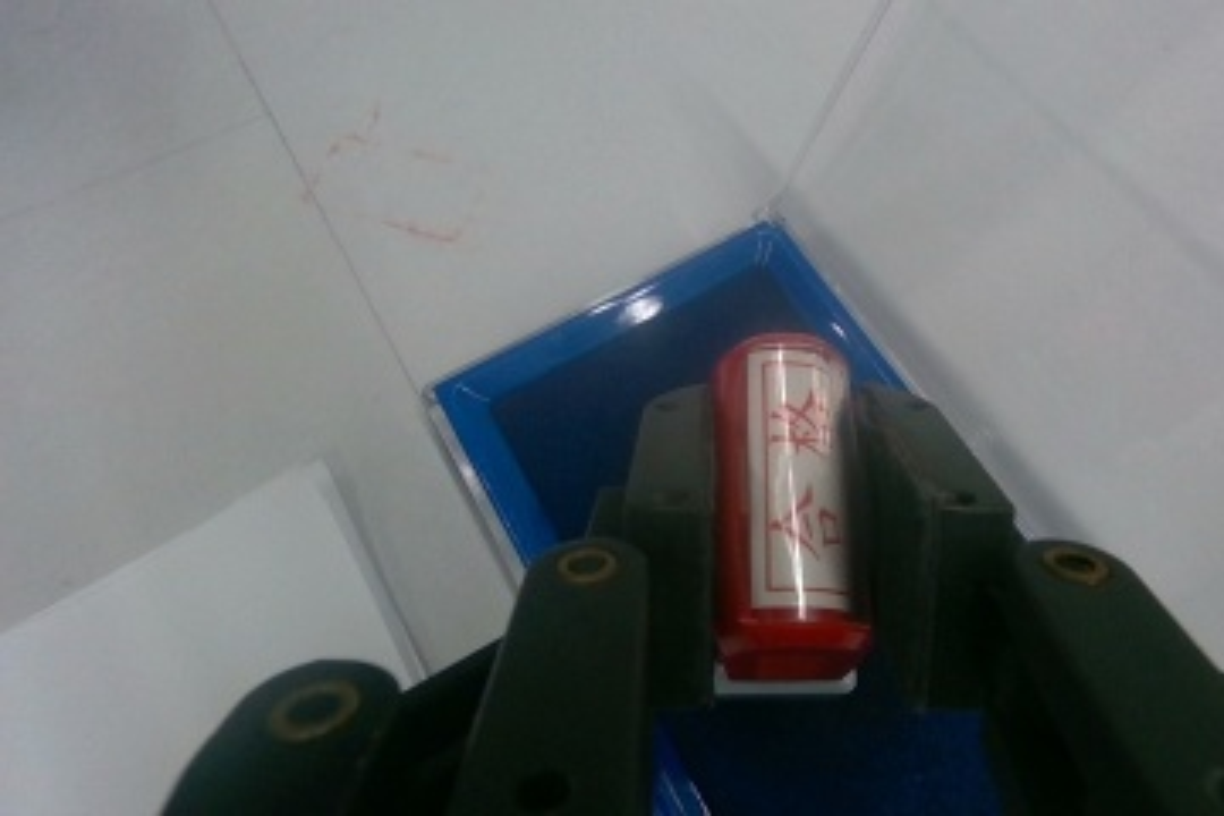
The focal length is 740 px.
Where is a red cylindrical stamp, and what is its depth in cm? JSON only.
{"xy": [793, 634], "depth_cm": 8.3}
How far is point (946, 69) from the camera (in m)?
0.211
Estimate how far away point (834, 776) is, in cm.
12.3
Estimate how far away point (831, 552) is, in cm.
8.7
